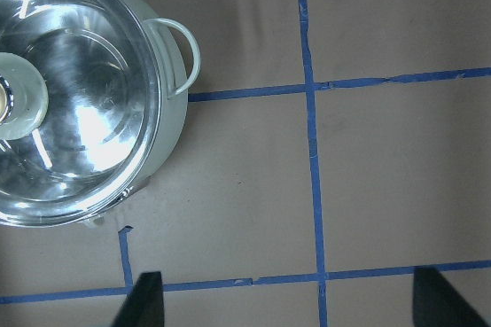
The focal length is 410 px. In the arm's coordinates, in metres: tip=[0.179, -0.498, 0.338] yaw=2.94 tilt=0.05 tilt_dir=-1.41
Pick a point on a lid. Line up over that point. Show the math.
Lid: at (42, 11)
Going straight down, the gripper lands at: (270, 159)
Gap right in the picture ≈ -0.235 m
Gap up in the picture ≈ 0.170 m
Picture right, in the arm's axes = (cos(yaw), sin(yaw)) = (cos(2.94), sin(2.94)) = (-0.980, 0.200)
Picture up, in the arm's axes = (-sin(yaw), cos(yaw)) = (-0.200, -0.980)
Move = gap right × picture right + gap up × picture up = -0.235 × (-0.980, 0.200) + 0.170 × (-0.200, -0.980) = (0.196, -0.214) m
Target = tip + move = (0.179, -0.498) + (0.196, -0.214) = (0.375, -0.712) m
Distance to move = √(0.196² + (-0.214)²) = 0.290 m
Lined up to begin with (within 0.02 m)? 0.290 ≥ 0.02, so no
